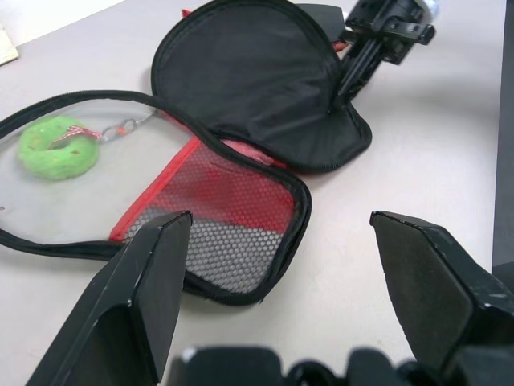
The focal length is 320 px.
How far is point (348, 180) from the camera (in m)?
0.261
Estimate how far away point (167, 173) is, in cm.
26.0
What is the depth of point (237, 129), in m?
0.285
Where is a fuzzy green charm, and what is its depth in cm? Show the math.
Location: (75, 156)
Edge pixels: (18, 148), (99, 148)
Size in the image = 99 - 18 = 81 px
Real size ≈ 7.2 cm
Distance = focal length * real size / size in the image = 320 * 7.2 / 81 = 28.4 cm
